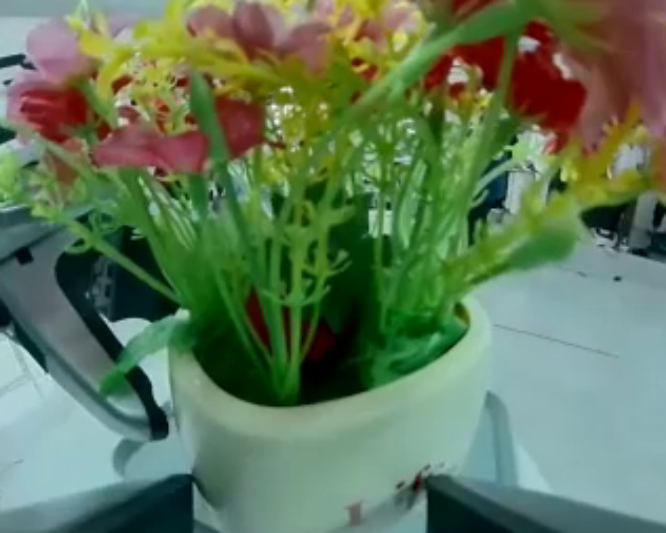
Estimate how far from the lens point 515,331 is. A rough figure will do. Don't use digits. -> One hundred eighty-five centimetres
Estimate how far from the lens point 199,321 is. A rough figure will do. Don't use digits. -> Eight centimetres
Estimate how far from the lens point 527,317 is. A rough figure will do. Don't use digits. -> Two hundred four centimetres
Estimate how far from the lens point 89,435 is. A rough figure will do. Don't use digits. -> Twenty-four centimetres
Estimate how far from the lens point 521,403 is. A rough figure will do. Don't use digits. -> One hundred twenty-five centimetres
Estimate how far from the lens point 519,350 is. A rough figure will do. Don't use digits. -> One hundred sixty-four centimetres
